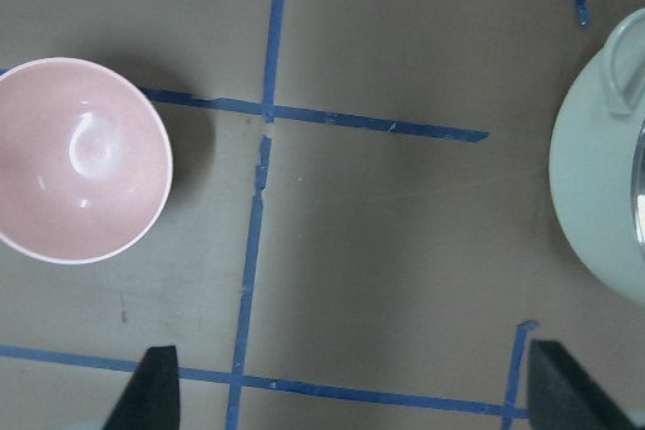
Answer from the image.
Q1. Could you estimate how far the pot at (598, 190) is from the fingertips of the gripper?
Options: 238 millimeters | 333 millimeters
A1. 333 millimeters

